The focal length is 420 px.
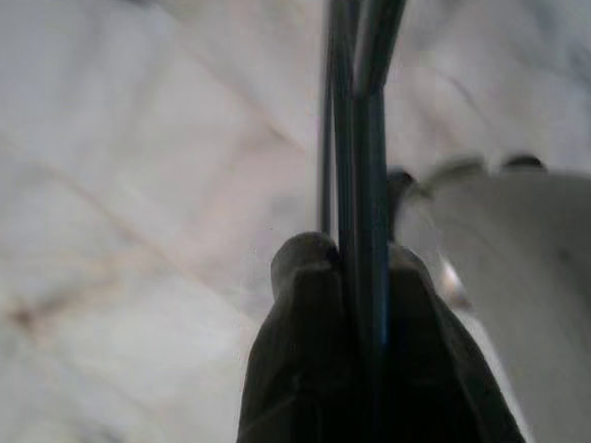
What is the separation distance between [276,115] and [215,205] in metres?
0.165

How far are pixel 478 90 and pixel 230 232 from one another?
424mm

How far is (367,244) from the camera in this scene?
6.3cm

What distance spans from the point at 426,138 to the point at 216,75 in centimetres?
32.3

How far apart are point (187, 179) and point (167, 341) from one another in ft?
0.876

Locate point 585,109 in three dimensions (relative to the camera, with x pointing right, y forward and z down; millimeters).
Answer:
(424, 582, -165)

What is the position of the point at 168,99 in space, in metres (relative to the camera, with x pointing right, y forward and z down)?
(-0.188, 0.613, -0.182)

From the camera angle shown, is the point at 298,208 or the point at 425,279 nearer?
the point at 425,279

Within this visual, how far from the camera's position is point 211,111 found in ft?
2.003

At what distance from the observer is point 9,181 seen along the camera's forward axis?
0.718 meters

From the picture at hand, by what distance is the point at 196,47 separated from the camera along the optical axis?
59.7cm

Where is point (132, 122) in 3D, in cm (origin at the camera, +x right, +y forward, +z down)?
(-24.6, 62.7, -15.0)

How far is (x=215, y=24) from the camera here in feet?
1.938

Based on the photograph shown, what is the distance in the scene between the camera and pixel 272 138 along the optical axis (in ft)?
2.007

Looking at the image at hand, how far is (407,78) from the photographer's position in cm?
58.9

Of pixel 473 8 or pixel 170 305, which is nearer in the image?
pixel 473 8

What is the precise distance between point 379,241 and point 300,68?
0.576 m

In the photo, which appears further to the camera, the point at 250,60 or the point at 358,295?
the point at 250,60

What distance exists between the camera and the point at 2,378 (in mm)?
784

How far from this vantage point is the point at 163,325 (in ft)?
2.200

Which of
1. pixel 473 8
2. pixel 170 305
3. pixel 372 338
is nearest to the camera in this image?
pixel 372 338

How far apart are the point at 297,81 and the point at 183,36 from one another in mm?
178

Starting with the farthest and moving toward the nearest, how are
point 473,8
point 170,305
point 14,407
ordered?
point 14,407
point 170,305
point 473,8
